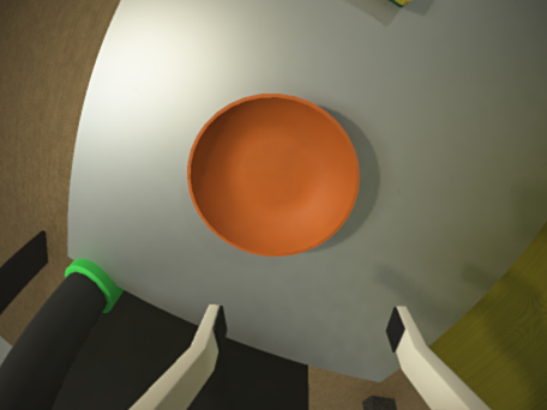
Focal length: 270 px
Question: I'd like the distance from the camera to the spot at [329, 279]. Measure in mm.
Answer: 294

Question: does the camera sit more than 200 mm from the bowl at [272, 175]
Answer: Yes

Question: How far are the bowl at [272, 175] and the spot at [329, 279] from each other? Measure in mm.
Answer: 137

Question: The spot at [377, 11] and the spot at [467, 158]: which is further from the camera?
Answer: spot at [467, 158]

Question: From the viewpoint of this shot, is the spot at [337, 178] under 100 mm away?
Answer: No

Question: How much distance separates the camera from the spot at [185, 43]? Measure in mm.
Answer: 203

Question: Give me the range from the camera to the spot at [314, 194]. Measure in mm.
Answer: 247

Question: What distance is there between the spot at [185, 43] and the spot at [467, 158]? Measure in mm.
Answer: 288

